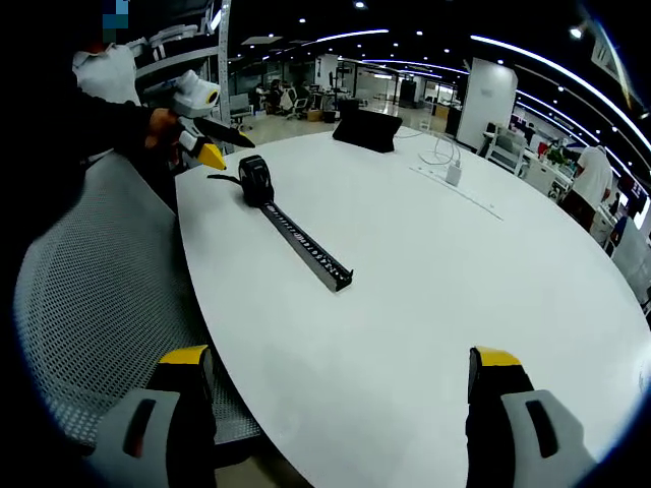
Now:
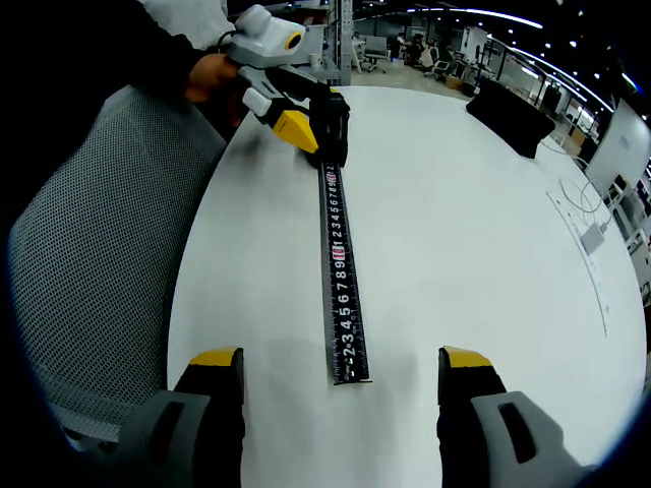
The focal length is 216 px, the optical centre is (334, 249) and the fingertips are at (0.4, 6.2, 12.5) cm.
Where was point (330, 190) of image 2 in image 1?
[275, 214]
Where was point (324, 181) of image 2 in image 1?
[270, 212]
